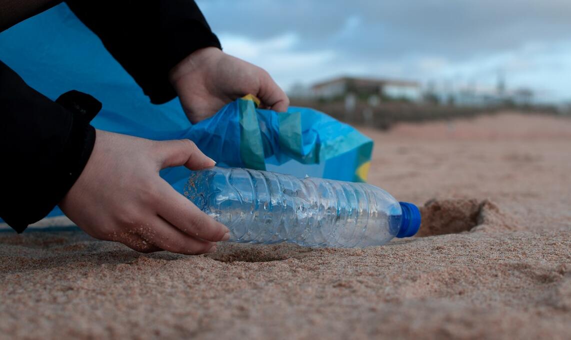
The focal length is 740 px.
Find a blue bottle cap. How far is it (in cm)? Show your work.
Pixel: (409, 220)
Endpoints: (407, 237), (410, 203)
Size in pixels = sqrt((410 - 407)^2 + (237 - 203)^2) = 34 px
True size ≈ 3.0 cm
Depth = focal length * true size / size in pixels = 740 * 3.0 / 34 = 65.3 cm
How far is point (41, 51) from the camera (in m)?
0.78
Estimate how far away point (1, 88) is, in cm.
50.1
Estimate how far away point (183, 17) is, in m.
0.68
